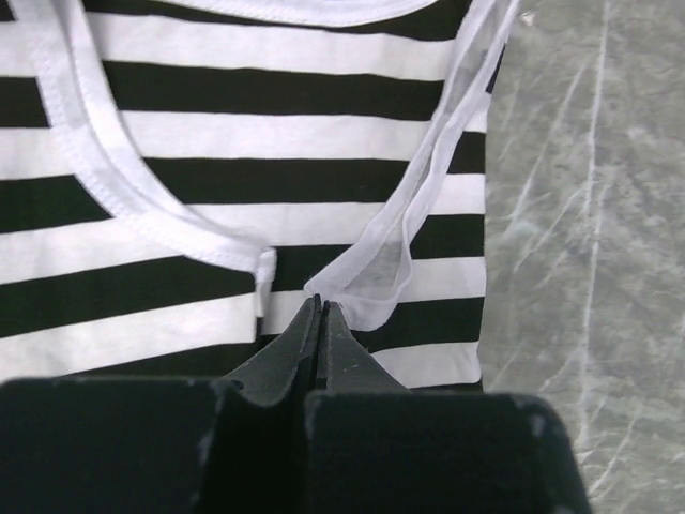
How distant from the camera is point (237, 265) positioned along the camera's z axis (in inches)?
6.73

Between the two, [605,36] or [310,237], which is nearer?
[310,237]

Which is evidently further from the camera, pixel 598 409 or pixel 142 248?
pixel 598 409

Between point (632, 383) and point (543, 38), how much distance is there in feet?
0.619

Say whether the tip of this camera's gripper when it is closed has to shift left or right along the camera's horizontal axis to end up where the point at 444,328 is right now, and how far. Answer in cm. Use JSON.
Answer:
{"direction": "right", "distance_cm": 5.4}

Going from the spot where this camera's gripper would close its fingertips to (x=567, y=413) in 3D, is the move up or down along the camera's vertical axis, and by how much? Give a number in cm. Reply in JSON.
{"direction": "down", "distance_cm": 6.3}

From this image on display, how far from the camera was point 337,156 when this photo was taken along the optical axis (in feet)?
0.602

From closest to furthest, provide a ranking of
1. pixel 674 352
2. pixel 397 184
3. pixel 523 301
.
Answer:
pixel 397 184, pixel 523 301, pixel 674 352

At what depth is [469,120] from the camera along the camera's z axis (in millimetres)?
196

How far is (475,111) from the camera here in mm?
197

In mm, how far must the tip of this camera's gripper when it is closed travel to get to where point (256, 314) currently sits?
37

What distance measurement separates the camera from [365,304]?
17.9 centimetres

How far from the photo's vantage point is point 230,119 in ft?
0.573

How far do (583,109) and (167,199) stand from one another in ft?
0.688

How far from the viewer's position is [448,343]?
7.60 inches

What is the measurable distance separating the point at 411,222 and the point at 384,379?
117 millimetres

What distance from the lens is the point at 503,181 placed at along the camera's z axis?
20.7cm

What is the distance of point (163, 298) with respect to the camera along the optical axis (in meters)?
0.167

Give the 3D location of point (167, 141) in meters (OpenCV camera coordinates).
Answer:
(-0.071, -0.048, 0.170)

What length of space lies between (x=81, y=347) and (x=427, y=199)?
0.511ft

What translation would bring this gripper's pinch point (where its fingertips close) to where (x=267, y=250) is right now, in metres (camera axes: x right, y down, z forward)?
(-0.024, -0.022, 0.023)

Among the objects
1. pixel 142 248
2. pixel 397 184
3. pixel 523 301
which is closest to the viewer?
pixel 142 248

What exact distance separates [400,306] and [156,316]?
4.02 inches

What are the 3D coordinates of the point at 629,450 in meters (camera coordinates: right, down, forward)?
(0.157, 0.103, 0.225)

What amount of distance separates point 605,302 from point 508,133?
4.07 inches

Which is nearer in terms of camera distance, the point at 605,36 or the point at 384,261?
the point at 384,261

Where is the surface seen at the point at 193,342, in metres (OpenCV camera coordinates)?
(-0.059, 0.033, 0.168)
